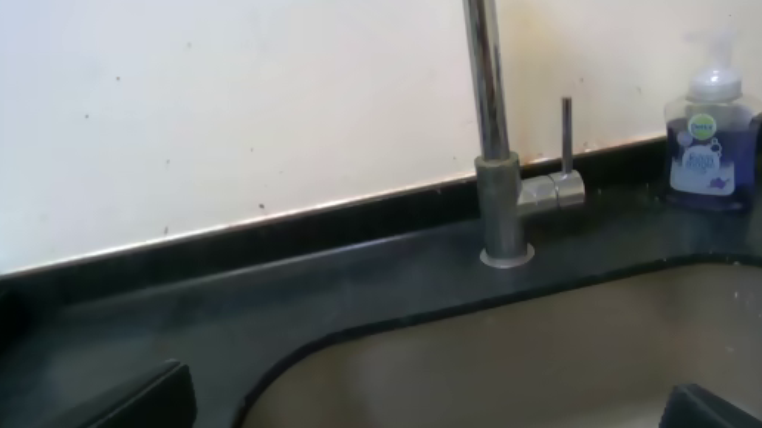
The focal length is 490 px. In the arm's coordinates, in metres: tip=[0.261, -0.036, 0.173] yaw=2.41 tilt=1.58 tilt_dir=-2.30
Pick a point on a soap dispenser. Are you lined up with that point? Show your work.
Soap dispenser: pixel (714, 145)
Spot straight below the gripper: below the picture
Offset right in the picture ≈ 0.233 m
Offset up in the picture ≈ 0.354 m
Picture right, in the arm's axes = (cos(yaw), sin(yaw)) = (cos(2.41), sin(2.41)) = (-0.744, 0.668)
Picture up, in the arm's axes = (-sin(yaw), cos(yaw)) = (-0.668, -0.744)
Move = offset right · picture right + offset up · picture up = 0.233 · (-0.744, 0.668) + 0.354 · (-0.668, -0.744) = (-0.410, -0.108) m
Target = tip + move = (0.261, -0.036) + (-0.410, -0.108) = (-0.149, -0.144) m
Length of the move = √((-0.410)² + (-0.108)²) = 0.424 m
Lined up (within 0.02 m)? 0.424 ≥ 0.02, so no
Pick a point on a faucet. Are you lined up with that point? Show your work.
Faucet: pixel (491, 107)
Spot straight below the gripper: below the picture
Offset right in the picture ≈ 0.038 m
Offset up in the picture ≈ 0.305 m
Picture right, in the arm's axes = (cos(yaw), sin(yaw)) = (cos(2.41), sin(2.41)) = (-0.744, 0.668)
Picture up, in the arm's axes = (-sin(yaw), cos(yaw)) = (-0.668, -0.744)
Move = offset right · picture right + offset up · picture up = 0.038 · (-0.744, 0.668) + 0.305 · (-0.668, -0.744) = (-0.232, -0.202) m
Target = tip + move = (0.261, -0.036) + (-0.232, -0.202) = (0.029, -0.238) m
Length of the move = √((-0.232)² + (-0.202)²) = 0.308 m
Lined up (within 0.02 m)? 0.308 ≥ 0.02, so no
